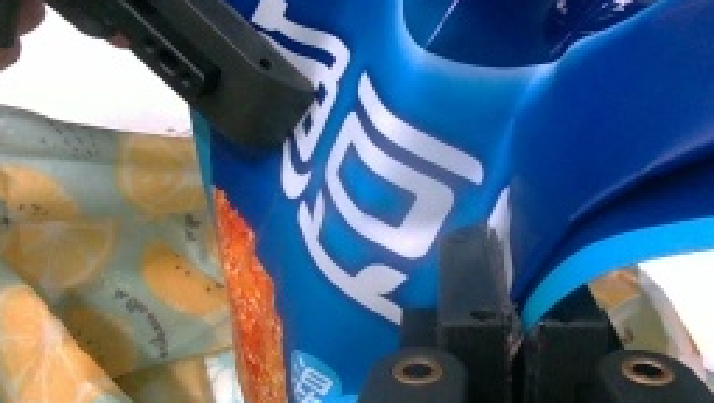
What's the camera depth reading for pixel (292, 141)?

about 5.4 inches

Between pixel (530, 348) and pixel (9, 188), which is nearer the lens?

pixel (530, 348)

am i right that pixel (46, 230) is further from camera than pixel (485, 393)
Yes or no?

yes

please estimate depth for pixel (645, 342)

about 7.4 inches

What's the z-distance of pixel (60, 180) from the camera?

about 8.1 inches

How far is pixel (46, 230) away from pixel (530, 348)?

about 7.2 inches

